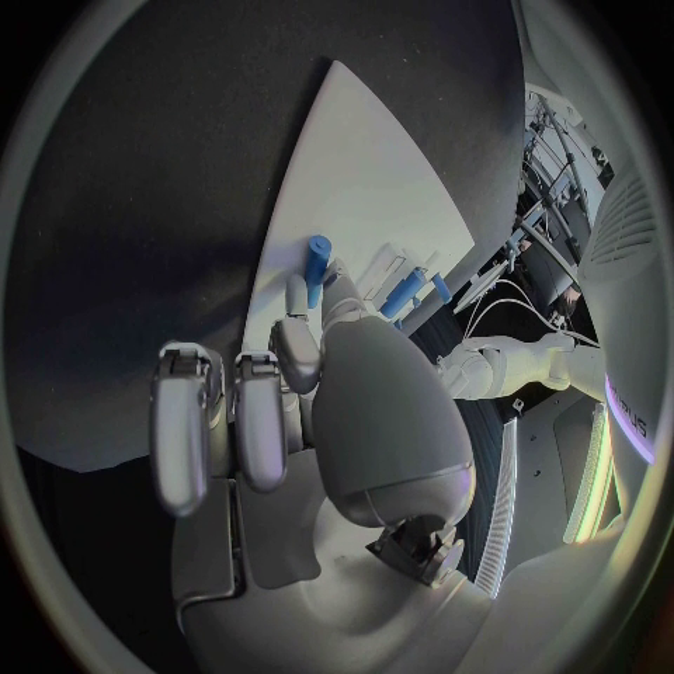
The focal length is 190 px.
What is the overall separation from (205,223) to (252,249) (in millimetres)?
31

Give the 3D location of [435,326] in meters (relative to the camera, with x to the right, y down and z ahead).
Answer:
(1.036, -0.078, 1.715)

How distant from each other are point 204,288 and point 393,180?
0.137 meters

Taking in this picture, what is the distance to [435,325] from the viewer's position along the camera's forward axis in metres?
1.725

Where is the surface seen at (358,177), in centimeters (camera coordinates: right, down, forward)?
(1.6, -7.5, 9.6)

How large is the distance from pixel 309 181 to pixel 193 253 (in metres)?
0.068

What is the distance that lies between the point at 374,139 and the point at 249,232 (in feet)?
0.263

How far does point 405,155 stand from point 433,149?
3.1 centimetres

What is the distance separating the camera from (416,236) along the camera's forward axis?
6.97 inches

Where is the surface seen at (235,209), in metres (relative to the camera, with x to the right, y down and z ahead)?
(-0.048, -0.050, 0.078)

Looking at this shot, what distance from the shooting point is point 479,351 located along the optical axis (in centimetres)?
34.8

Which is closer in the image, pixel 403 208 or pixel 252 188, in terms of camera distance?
pixel 252 188

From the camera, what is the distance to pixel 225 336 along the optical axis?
0.479 feet

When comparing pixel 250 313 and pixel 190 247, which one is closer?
pixel 190 247

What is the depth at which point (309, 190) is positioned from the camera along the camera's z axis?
0.089 metres

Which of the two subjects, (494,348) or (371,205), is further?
(494,348)

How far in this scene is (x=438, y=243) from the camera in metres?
0.217

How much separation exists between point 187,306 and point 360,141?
0.424ft

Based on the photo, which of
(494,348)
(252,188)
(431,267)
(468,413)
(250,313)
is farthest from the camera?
(468,413)

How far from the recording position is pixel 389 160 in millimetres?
95

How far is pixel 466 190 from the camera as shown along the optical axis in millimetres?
156

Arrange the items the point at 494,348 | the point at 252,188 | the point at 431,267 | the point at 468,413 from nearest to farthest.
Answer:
the point at 252,188 → the point at 431,267 → the point at 494,348 → the point at 468,413

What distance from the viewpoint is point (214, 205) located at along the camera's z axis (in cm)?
7.0
